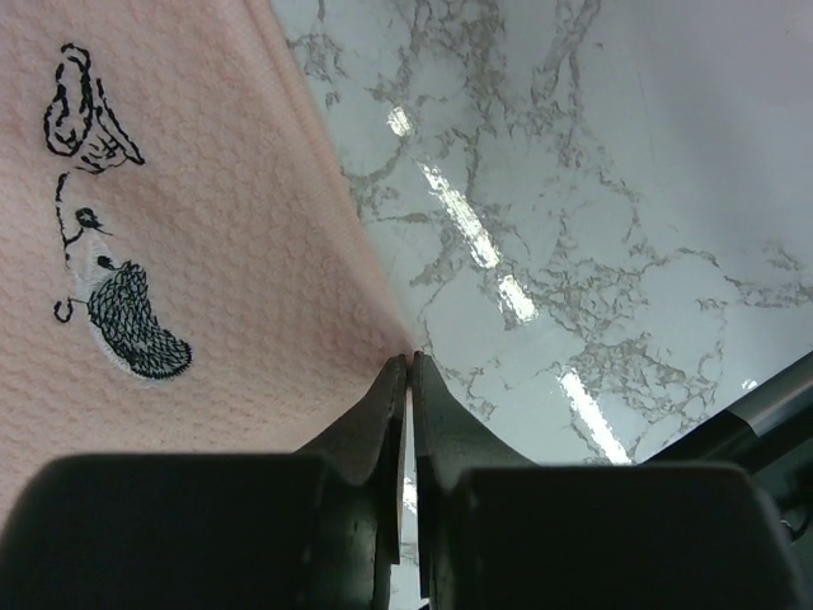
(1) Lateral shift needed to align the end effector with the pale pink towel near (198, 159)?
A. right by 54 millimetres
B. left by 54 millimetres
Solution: B. left by 54 millimetres
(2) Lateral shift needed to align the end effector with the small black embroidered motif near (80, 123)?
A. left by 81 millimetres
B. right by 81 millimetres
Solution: A. left by 81 millimetres
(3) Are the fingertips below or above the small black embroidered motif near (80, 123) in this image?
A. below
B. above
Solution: A. below
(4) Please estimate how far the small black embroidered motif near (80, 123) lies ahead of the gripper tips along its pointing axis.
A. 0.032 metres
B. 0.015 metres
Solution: A. 0.032 metres
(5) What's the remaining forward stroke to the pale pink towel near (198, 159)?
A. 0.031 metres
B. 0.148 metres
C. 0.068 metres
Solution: A. 0.031 metres
